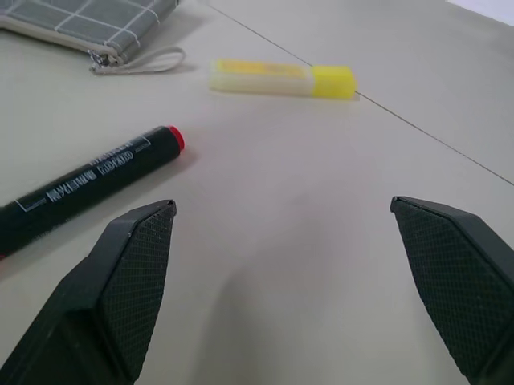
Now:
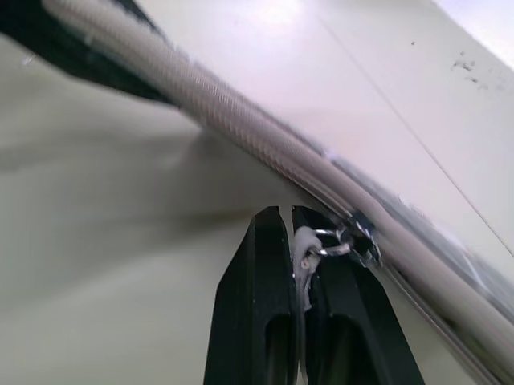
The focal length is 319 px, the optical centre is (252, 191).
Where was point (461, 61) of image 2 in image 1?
out of view
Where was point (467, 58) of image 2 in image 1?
out of view
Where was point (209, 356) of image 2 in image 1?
on the gripper
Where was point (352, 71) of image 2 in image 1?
out of view
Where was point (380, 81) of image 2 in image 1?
out of view
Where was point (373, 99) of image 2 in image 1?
out of view
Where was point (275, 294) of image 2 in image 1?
on the gripper
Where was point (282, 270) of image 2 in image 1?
on the gripper
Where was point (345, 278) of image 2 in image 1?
on the gripper
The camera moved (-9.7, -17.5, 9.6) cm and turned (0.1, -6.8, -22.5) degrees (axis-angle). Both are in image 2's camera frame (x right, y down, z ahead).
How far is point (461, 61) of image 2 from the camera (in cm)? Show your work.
Same point in image 1: out of view, so can't triangulate
Depth by eye ≈ 41.0 cm
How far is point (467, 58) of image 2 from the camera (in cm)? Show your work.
Same point in image 1: out of view, so can't triangulate
Depth by eye ≈ 42.8 cm
